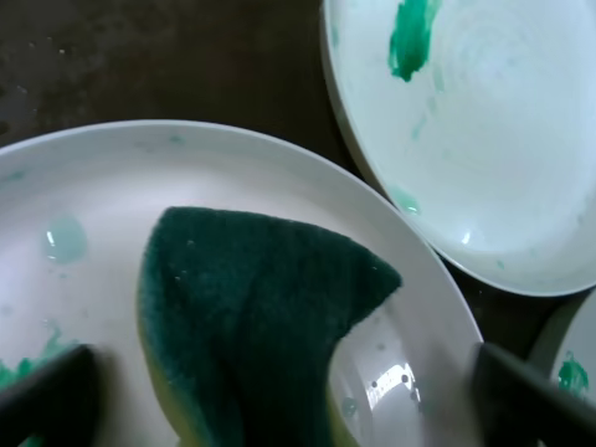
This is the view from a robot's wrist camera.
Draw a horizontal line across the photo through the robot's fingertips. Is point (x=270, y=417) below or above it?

Below

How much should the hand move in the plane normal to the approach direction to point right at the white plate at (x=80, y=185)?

Left: 5.0 cm / up: 3.7 cm

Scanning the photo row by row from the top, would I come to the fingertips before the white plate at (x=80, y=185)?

No

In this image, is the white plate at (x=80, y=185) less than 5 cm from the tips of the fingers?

No

